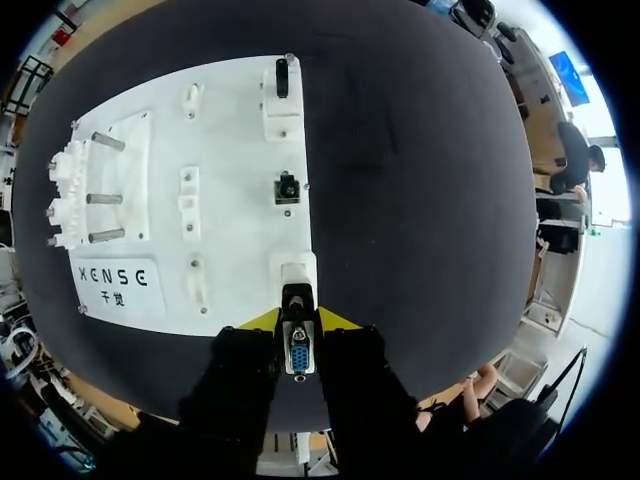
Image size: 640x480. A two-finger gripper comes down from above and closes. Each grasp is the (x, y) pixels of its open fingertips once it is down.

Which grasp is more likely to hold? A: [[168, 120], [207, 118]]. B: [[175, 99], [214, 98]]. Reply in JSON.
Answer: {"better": "B", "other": "slips"}

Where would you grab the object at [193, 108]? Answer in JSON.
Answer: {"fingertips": [[176, 104], [210, 101]]}

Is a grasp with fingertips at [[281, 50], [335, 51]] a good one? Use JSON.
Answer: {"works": false, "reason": "misses"}

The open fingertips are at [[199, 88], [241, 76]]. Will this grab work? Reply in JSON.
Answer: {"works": false, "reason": "misses"}

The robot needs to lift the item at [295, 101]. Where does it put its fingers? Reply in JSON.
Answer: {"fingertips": [[260, 94], [303, 92]]}

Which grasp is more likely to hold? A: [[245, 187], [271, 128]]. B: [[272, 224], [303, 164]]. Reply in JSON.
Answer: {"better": "B", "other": "misses"}

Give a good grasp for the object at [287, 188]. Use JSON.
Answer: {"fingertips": [[260, 184], [314, 200]]}

